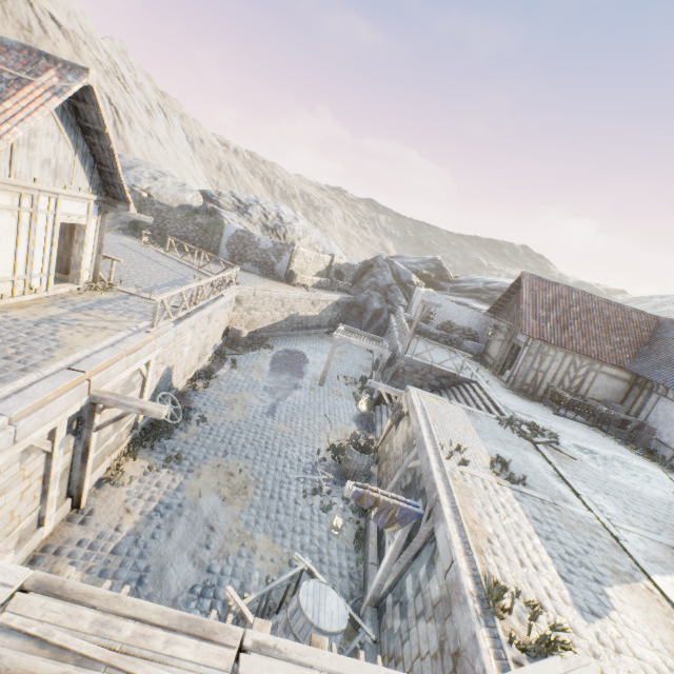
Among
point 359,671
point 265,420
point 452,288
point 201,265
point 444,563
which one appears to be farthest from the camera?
point 452,288

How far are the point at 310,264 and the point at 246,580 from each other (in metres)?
25.6

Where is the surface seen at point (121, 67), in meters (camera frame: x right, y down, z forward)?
(-44.57, -55.69, 69.75)

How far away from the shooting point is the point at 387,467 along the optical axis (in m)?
11.3

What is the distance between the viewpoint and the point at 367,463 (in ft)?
37.9

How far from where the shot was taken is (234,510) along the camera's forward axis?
29.6ft

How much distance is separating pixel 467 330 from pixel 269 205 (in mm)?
26673

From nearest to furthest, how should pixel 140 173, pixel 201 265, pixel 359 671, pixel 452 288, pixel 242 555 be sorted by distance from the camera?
1. pixel 359 671
2. pixel 242 555
3. pixel 201 265
4. pixel 140 173
5. pixel 452 288

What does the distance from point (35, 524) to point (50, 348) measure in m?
3.57

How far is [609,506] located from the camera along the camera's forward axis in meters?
8.88

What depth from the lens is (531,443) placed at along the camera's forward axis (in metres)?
11.4

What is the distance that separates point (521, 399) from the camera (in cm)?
1647

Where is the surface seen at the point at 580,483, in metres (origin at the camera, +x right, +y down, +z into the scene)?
(6.95, 4.19, 9.60)

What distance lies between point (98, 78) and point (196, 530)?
68.1 m

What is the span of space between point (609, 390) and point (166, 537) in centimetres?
2003

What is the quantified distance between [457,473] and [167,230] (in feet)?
89.0

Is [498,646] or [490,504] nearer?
[498,646]

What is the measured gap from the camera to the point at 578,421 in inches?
618

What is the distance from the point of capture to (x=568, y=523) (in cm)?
746

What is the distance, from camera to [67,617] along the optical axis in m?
3.00

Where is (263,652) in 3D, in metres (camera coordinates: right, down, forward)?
(-0.70, 3.00, 3.21)

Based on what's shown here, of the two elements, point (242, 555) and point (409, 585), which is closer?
point (409, 585)

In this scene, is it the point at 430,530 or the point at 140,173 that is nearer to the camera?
the point at 430,530
